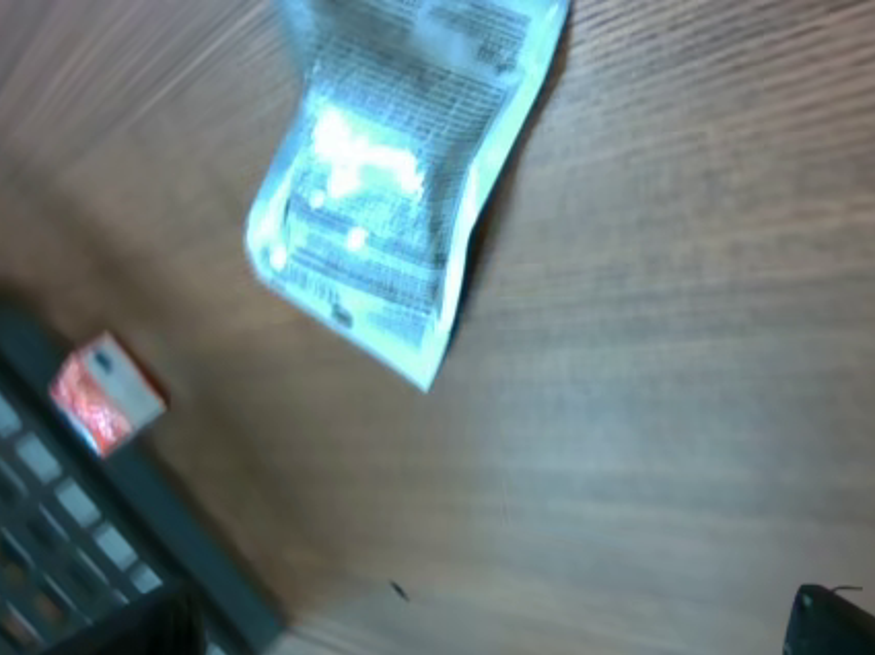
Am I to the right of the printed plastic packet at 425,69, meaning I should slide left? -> Yep.
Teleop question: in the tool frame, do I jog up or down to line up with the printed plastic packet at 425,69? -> Up.
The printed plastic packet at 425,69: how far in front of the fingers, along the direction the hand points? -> 11.0 centimetres.
